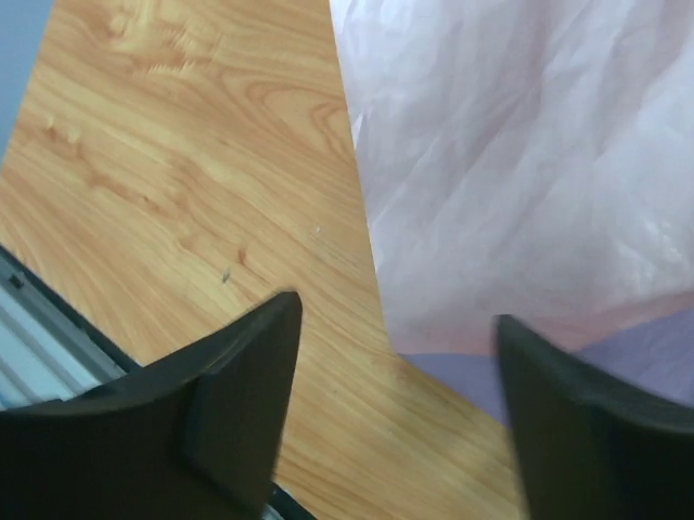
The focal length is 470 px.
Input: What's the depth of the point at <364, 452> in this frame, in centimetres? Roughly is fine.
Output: 21 cm
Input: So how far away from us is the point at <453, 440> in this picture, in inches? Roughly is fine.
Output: 7 in
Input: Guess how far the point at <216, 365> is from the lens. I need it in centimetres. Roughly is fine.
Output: 10 cm
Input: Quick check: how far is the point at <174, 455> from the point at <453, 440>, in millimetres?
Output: 143 mm
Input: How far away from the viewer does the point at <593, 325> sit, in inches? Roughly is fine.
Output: 6 in
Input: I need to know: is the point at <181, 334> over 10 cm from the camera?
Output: Yep
